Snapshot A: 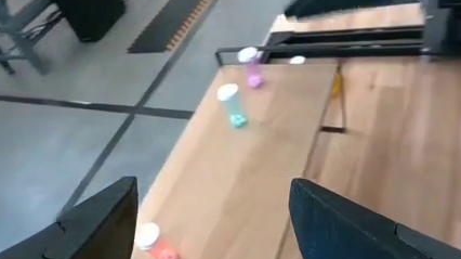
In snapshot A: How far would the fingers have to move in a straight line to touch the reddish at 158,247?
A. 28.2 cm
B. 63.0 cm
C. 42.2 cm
A
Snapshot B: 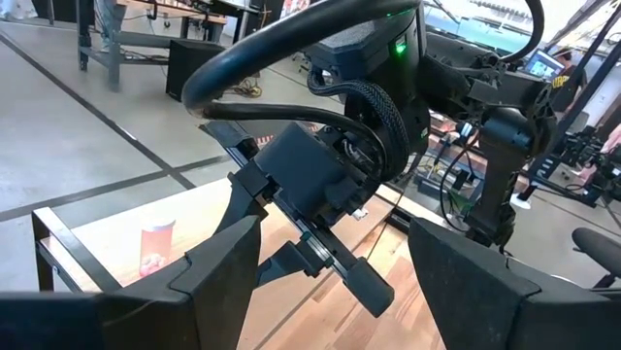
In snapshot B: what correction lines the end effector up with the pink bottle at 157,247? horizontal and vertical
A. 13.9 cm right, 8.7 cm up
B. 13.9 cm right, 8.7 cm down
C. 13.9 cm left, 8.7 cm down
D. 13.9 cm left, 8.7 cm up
C
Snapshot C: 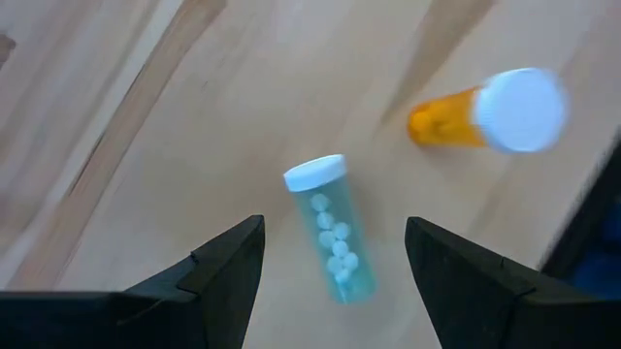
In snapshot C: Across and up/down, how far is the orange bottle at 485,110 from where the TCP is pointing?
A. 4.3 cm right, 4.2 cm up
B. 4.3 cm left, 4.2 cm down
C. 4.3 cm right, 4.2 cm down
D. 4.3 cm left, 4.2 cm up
A
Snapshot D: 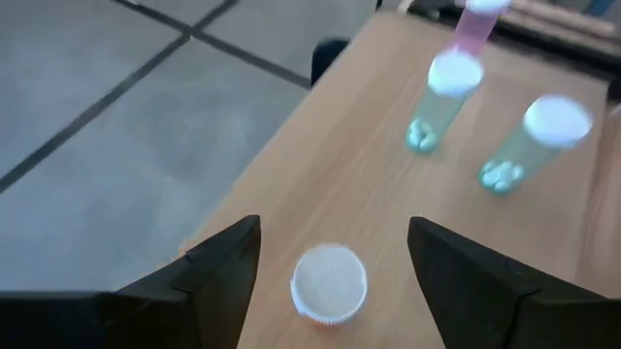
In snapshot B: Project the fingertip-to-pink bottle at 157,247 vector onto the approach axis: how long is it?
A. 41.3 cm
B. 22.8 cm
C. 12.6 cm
C
